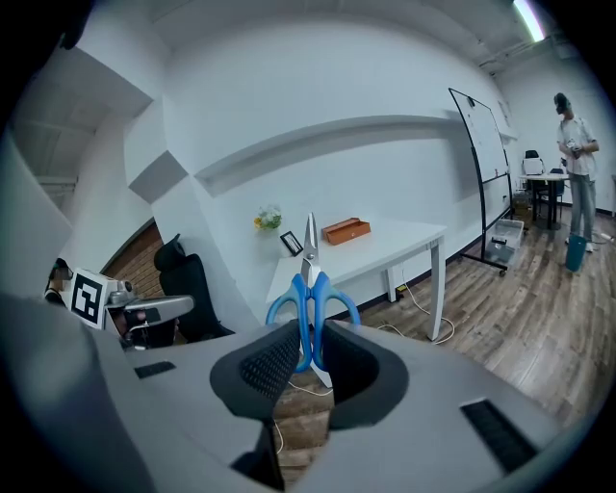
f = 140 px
Of the spot at pixel column 323, row 298 and the spot at pixel column 295, row 213, the one nearer the lens is the spot at pixel column 323, row 298.
Of the spot at pixel column 190, row 324 and the spot at pixel column 179, row 241, the one nearer the lens is the spot at pixel column 190, row 324.
The direct distance between the spot at pixel column 243, row 227 and the spot at pixel column 323, row 298 works out to 42.6 inches.
The camera sees the spot at pixel column 245, row 245 at a depth of 42.5 inches.
